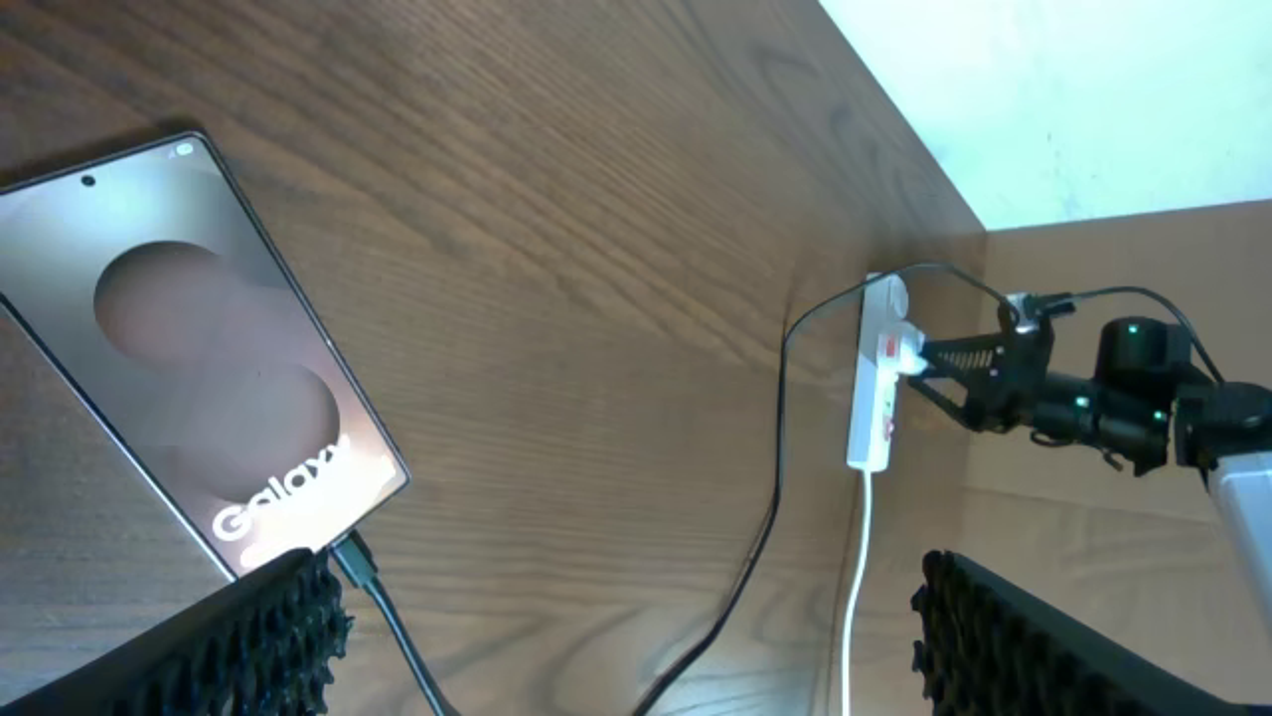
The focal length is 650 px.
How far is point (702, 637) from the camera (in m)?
0.48
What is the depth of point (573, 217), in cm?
37.3
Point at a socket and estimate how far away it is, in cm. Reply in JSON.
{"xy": [875, 378], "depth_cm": 65.2}
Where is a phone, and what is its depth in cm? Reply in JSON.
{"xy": [191, 358], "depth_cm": 22.9}
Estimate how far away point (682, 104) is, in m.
0.44
